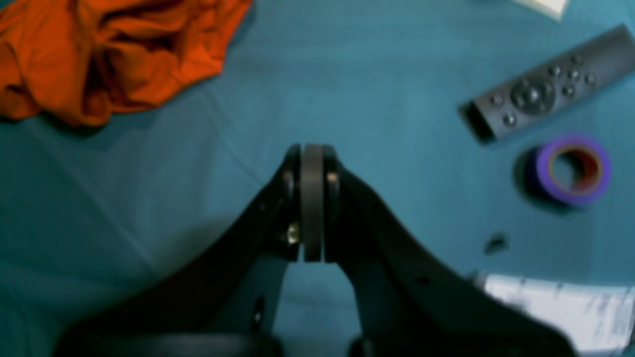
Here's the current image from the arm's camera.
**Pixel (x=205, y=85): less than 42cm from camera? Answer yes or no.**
Yes

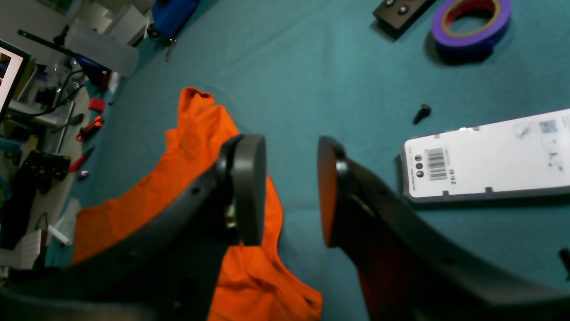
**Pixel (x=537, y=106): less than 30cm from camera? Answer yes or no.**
Yes

